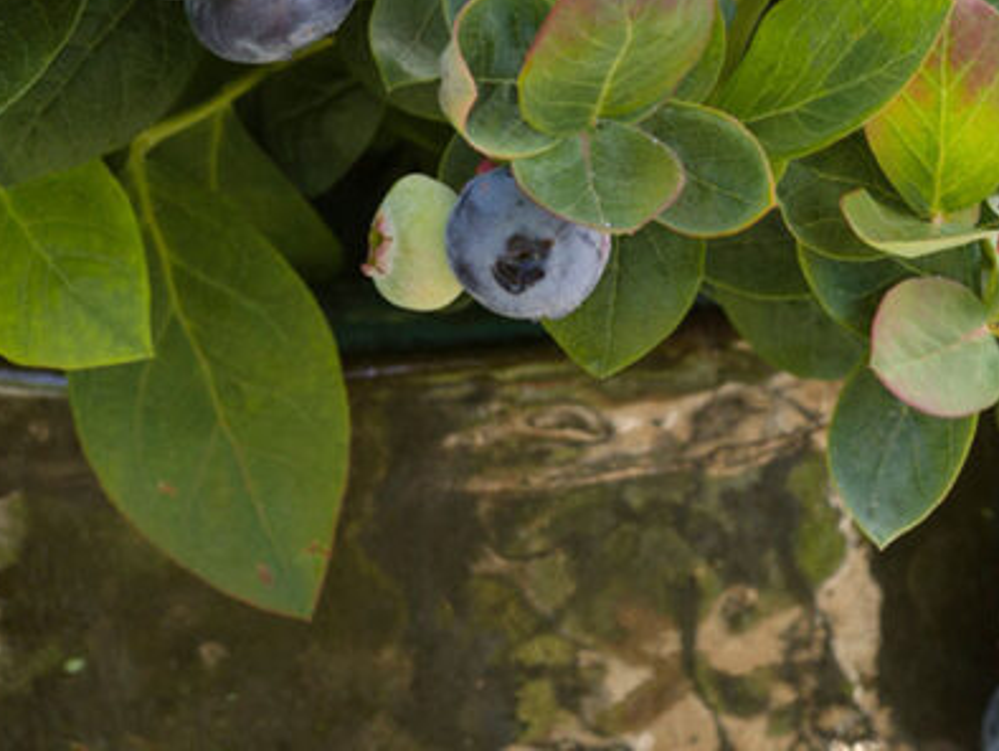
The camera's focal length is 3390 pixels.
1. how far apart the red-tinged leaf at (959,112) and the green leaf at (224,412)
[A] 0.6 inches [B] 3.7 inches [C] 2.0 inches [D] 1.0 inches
B
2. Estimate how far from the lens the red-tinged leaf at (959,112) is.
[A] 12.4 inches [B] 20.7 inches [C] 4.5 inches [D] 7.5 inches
A
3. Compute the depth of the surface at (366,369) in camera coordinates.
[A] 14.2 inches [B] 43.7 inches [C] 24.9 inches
A
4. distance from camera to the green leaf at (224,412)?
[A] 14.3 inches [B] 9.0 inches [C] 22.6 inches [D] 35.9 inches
A
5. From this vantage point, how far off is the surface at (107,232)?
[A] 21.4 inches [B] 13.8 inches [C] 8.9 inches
B
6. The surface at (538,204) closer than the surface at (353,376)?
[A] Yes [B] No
A
